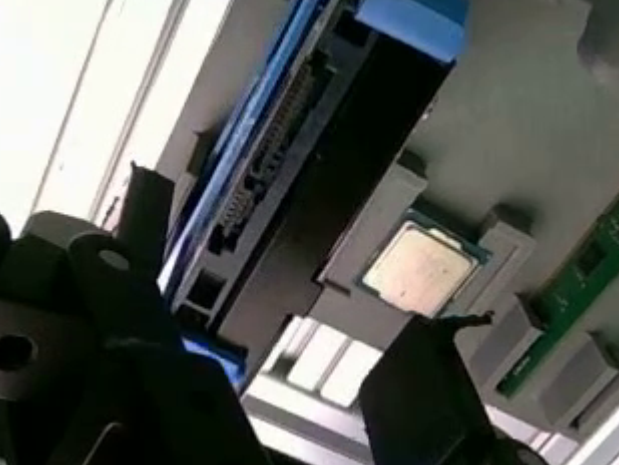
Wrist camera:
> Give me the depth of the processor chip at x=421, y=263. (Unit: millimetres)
291
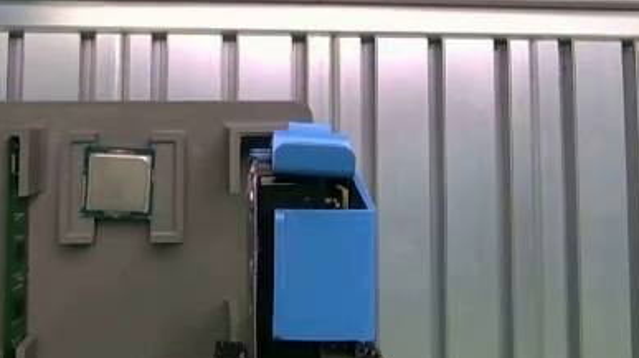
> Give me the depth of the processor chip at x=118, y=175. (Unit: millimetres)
340
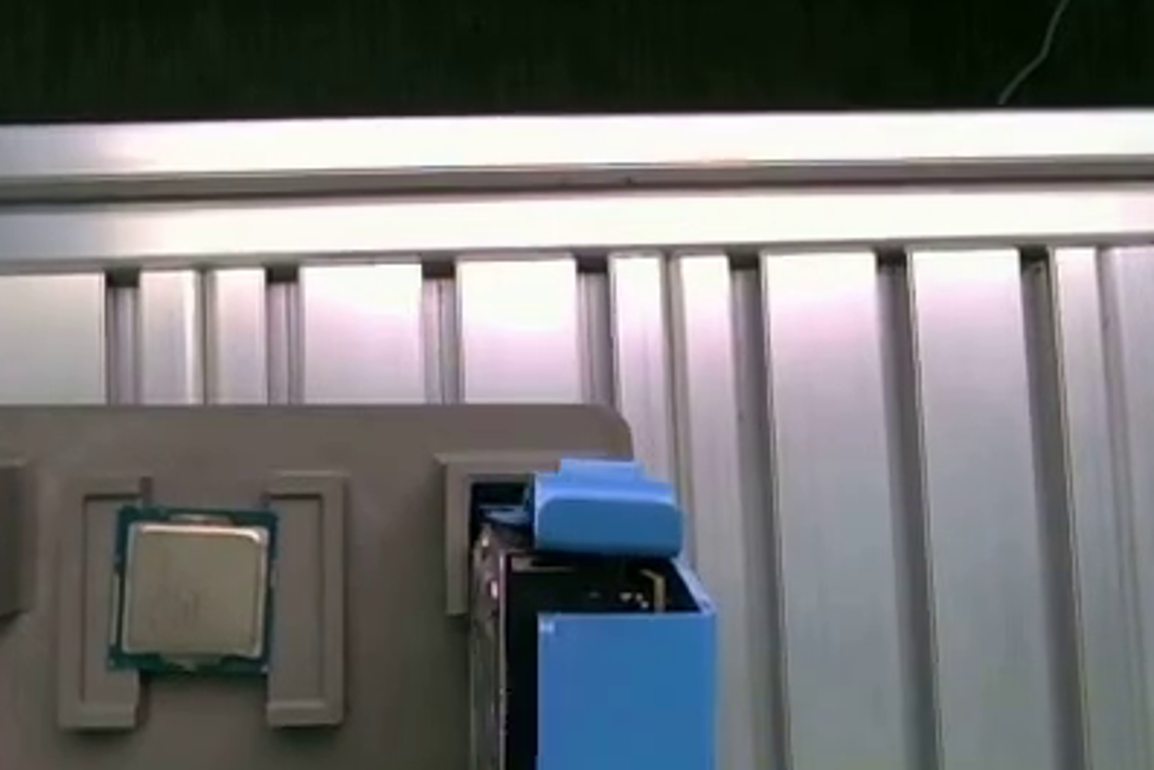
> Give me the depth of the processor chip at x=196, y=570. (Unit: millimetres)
262
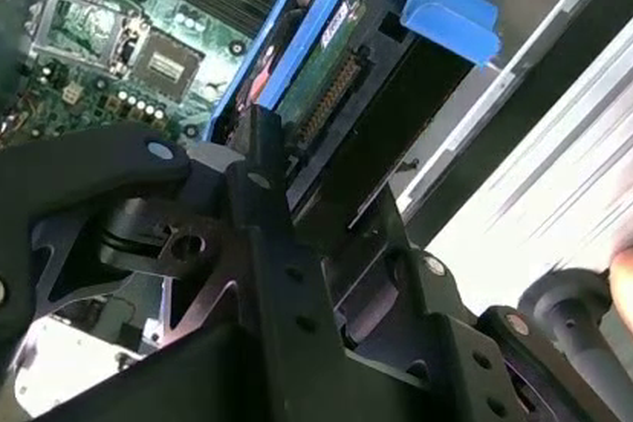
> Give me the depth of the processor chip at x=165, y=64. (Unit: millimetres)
432
